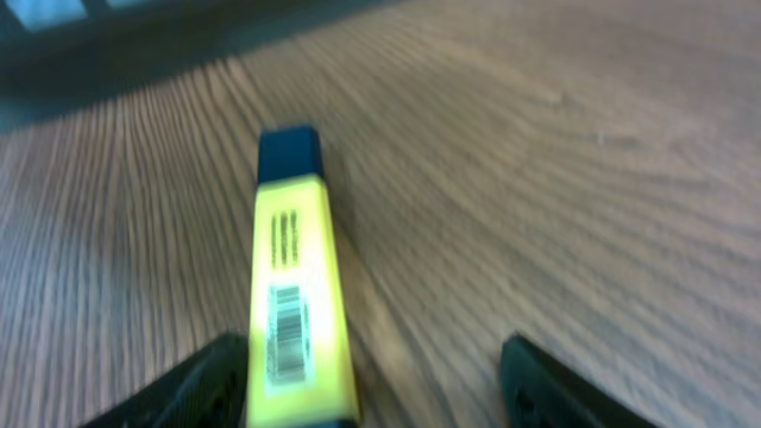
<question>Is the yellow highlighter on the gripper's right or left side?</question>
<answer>left</answer>
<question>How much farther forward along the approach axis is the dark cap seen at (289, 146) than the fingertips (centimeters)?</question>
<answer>6.8</answer>
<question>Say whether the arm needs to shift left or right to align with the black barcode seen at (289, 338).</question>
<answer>left</answer>
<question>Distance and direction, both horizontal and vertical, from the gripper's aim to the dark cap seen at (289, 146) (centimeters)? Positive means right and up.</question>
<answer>(-3.3, +3.4)</answer>
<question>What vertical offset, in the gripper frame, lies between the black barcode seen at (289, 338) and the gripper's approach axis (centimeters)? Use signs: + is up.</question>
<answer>+0.3</answer>
